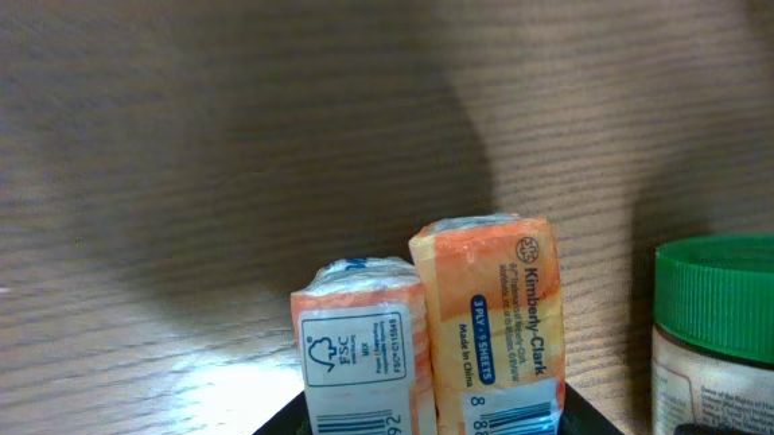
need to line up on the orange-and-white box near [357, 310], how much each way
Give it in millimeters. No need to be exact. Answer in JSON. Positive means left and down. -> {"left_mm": 11, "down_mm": -32}
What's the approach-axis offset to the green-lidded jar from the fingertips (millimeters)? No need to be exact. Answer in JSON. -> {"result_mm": 13}
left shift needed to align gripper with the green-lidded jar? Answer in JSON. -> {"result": false}
